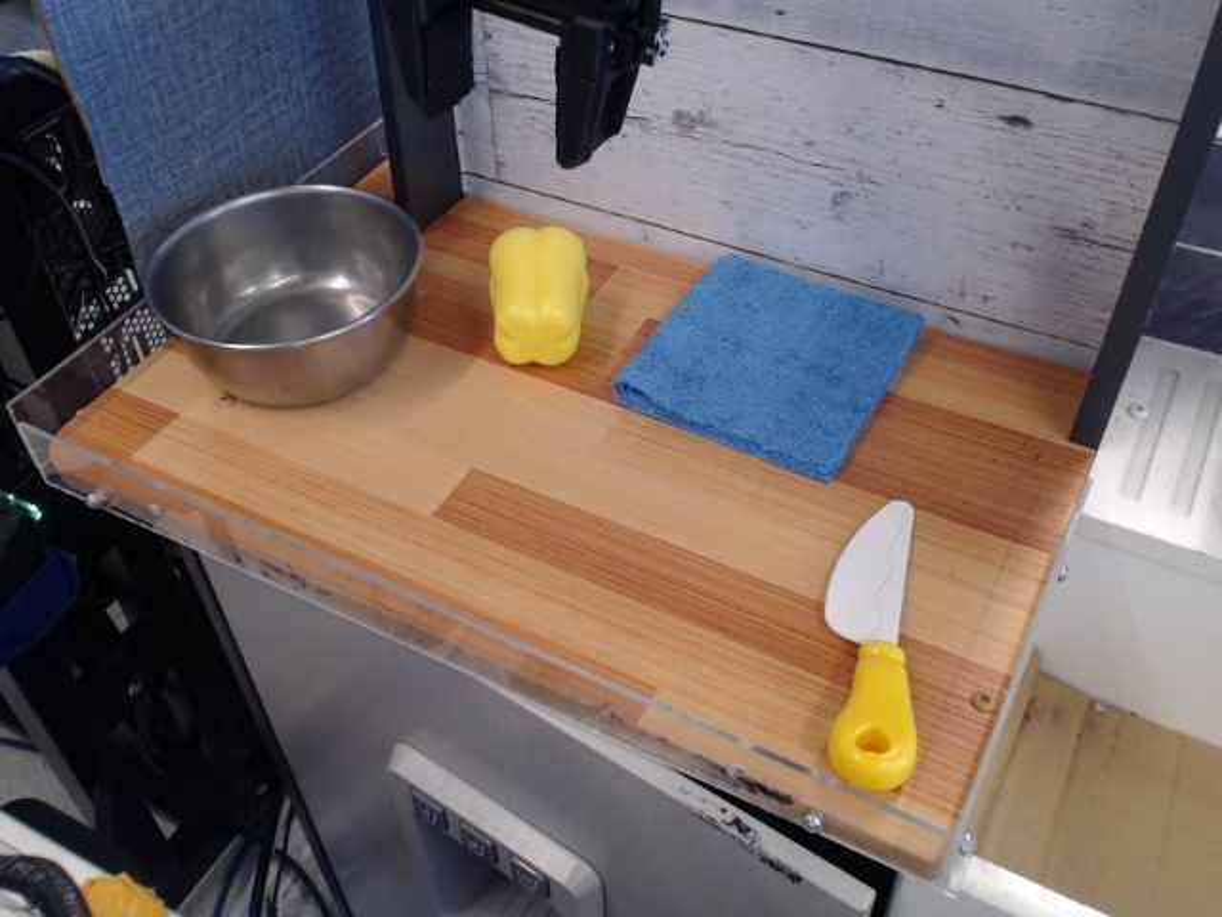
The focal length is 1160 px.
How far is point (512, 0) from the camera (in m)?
0.343
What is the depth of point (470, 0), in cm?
35.1
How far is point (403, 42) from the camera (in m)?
0.363
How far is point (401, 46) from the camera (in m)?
0.365
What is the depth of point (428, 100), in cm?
37.7
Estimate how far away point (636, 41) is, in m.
0.330
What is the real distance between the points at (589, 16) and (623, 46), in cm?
1.4
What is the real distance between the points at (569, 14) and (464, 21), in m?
0.056
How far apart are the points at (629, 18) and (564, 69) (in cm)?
2.3
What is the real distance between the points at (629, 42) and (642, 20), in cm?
0.8
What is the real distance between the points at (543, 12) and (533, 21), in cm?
0.5
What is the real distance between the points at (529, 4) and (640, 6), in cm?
3.7
